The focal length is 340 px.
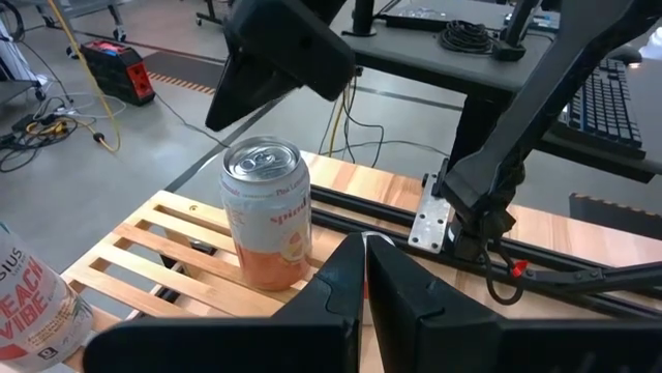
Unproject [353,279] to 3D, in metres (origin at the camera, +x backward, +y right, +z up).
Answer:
(-0.072, 0.004, -0.019)

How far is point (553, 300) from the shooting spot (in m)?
0.467

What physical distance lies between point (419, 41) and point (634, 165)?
1.691ft

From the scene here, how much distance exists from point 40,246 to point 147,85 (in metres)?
1.456

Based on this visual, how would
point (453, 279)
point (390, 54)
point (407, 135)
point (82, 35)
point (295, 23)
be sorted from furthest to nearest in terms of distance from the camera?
1. point (82, 35)
2. point (407, 135)
3. point (390, 54)
4. point (453, 279)
5. point (295, 23)

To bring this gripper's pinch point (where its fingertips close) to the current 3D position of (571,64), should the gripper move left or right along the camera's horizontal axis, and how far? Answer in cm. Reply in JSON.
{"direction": "right", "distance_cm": 21.2}

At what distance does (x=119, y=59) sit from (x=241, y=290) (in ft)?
8.897

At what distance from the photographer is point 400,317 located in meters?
0.068

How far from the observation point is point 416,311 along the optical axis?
6.0 centimetres

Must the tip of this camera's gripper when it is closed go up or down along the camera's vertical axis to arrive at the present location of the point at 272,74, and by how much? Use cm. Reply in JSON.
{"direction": "up", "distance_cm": 9.5}

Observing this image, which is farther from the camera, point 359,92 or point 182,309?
point 359,92

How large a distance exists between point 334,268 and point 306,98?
8.997 feet

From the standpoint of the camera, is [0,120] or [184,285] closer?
[184,285]

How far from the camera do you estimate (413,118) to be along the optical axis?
2.524 metres

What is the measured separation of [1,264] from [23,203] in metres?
2.208

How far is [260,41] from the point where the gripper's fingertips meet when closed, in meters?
0.098

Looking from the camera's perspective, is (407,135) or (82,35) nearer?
(407,135)

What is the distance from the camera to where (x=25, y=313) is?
0.208 m

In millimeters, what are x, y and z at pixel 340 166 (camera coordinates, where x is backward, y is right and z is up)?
(-690, 14, 48)

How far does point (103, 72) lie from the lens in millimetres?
2531

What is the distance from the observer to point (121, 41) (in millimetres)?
3517

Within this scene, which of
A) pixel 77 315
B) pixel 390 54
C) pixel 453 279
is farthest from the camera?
pixel 390 54

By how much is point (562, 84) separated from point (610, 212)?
1.971 meters

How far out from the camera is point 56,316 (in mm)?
228

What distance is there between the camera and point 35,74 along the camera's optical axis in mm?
2743

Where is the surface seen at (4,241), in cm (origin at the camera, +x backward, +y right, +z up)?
(-19.3, -19.1, -3.0)

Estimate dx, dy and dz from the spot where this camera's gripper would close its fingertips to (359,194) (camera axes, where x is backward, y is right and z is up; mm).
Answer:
(-519, 38, 10)
